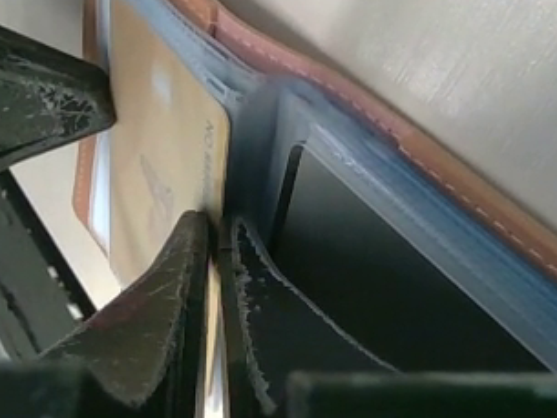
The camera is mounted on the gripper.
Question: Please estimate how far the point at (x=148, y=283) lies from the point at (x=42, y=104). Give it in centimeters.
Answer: Estimated: 8.3 cm.

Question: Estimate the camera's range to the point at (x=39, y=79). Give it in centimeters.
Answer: The point at (x=39, y=79) sits about 16.2 cm away.

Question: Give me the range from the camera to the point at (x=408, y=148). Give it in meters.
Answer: I'd say 0.108 m.

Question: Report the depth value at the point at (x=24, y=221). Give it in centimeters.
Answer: It's about 29.0 cm away.

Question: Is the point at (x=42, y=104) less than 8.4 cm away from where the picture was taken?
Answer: nope

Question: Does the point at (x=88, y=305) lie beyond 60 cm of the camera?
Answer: nope

